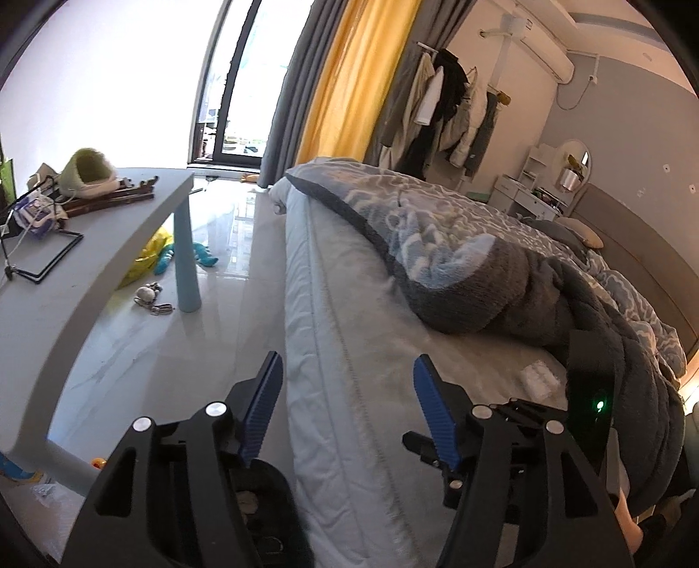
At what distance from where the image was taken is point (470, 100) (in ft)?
4.50

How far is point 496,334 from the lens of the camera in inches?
16.05

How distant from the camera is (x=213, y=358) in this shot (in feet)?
2.24

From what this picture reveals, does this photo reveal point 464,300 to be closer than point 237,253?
Yes

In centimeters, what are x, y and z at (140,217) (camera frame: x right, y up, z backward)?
(-35.4, 12.5, -34.4)

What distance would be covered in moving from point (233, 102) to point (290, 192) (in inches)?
51.76

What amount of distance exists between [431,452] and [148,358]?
772 mm

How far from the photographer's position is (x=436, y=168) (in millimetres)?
1934

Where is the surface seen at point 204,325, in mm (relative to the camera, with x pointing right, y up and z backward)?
(-452, -109, -759)

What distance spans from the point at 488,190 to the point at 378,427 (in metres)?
2.55

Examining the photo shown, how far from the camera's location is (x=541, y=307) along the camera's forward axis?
34.5 centimetres

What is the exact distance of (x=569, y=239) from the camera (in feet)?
3.88

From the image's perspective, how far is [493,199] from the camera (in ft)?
7.07

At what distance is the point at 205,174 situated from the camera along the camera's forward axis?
1715 mm

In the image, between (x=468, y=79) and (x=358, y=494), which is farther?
(x=468, y=79)

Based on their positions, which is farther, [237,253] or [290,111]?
[290,111]

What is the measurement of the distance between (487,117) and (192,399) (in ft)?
7.48
